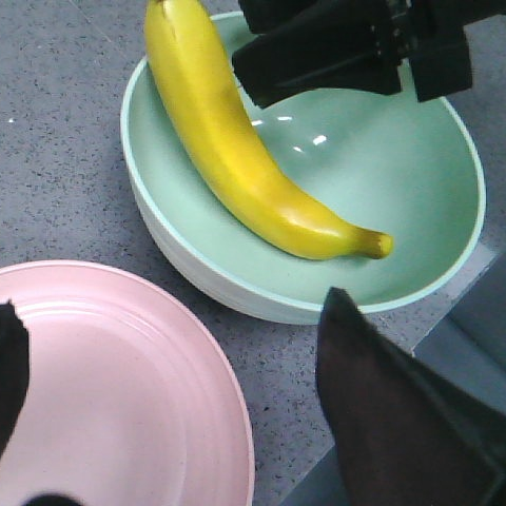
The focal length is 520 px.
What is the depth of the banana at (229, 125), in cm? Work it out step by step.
Actual size ≈ 16.9 cm
Edge pixels: (144, 21), (335, 255)
Size in the image = sqrt((335 - 144)^2 + (255 - 21)^2) = 302 px
Depth = focal length * actual size / size in the image = 520 * 16.9 / 302 = 29.1 cm
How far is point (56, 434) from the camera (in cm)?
26.8
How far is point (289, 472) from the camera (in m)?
0.282
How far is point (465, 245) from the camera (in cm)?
25.6
